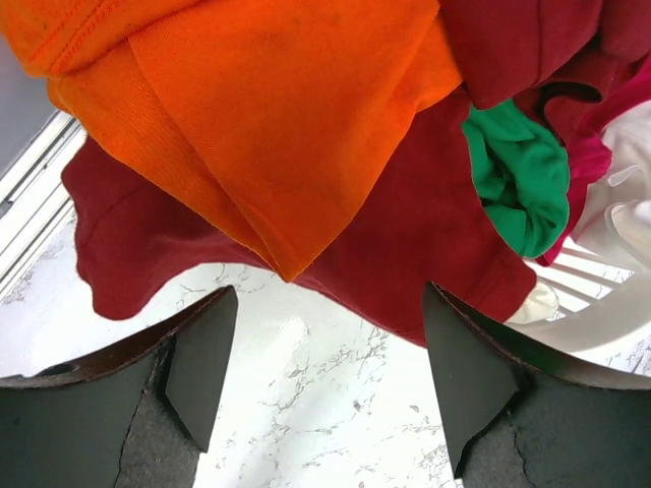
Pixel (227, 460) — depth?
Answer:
~0.343 m.
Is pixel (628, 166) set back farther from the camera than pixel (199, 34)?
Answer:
Yes.
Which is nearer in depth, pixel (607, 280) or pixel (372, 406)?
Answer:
Pixel (607, 280).
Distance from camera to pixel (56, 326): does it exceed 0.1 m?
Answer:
Yes.
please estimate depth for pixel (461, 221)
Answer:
~0.191 m.
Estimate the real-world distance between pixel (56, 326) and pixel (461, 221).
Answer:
~0.292 m.
